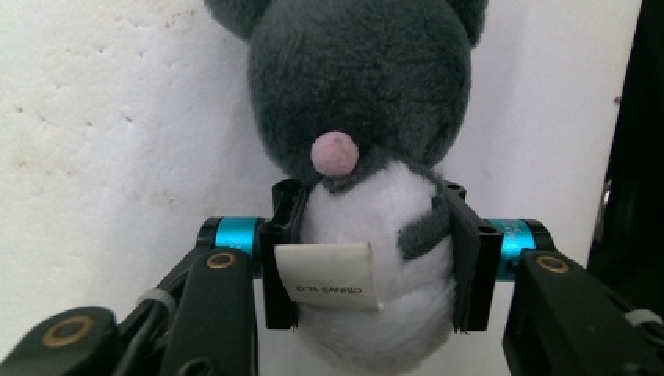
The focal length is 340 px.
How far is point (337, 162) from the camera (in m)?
0.074
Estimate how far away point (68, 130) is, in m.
0.123
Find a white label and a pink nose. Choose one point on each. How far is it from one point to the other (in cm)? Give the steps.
White label: at (329, 274), depth ≈ 7.3 cm
Pink nose: at (337, 152), depth ≈ 7.4 cm
Offset in the image plane ≈ 2.6 cm
Depth offset = 7.4 - 7.3 = 0.1 cm
Distance = sqrt(offset in the image plane^2 + depth offset^2) = sqrt(2.6^2 + 0.1^2) = 2.6 cm
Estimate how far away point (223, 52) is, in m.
0.127
